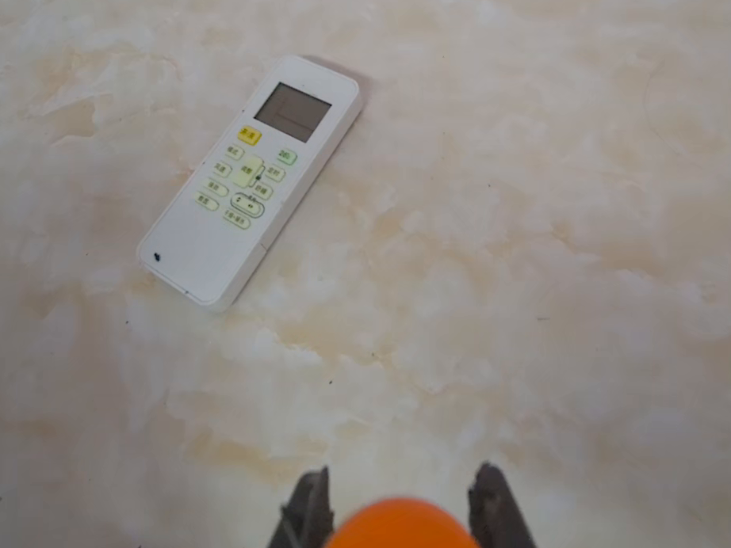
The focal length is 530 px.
What's your best estimate of how long the face-up remote at pixel <204, 246> is? It comes to about 13.0cm.
